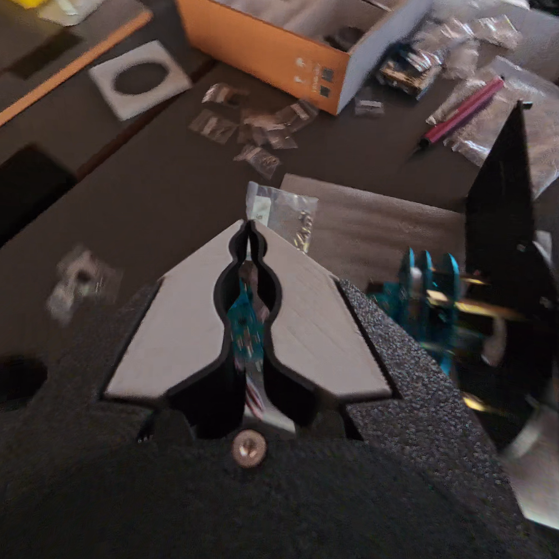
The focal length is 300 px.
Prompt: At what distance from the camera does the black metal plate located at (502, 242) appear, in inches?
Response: 10.4 in

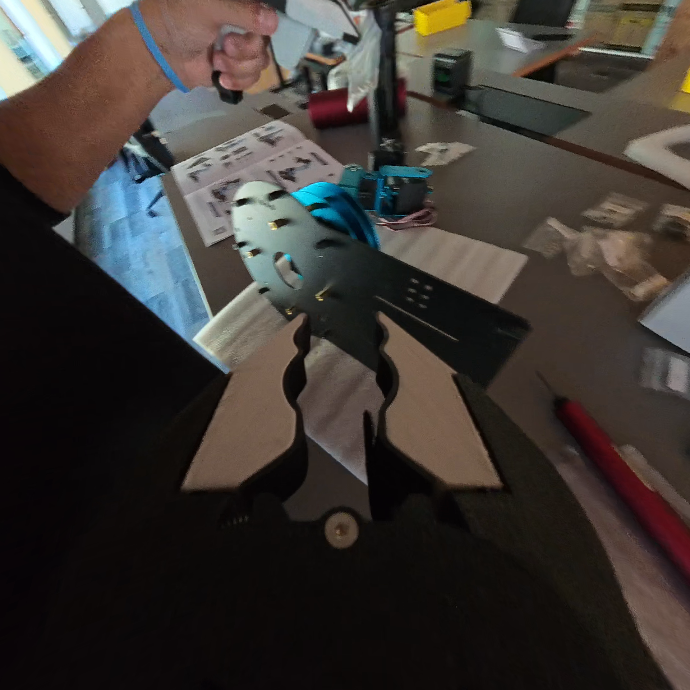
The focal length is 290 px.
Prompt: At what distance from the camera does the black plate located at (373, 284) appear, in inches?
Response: 8.5 in

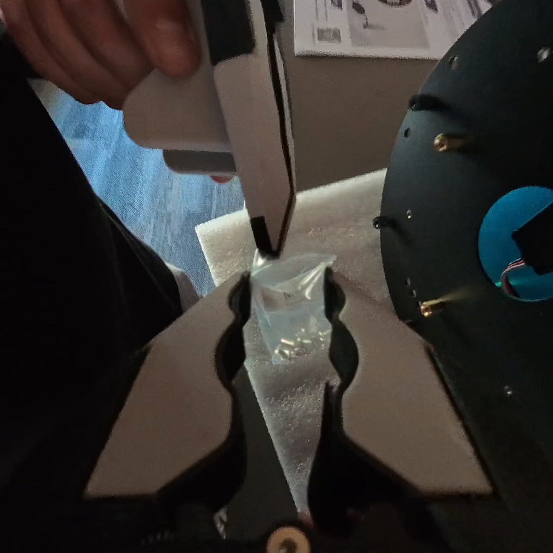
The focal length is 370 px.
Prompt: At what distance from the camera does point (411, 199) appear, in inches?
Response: 7.0 in

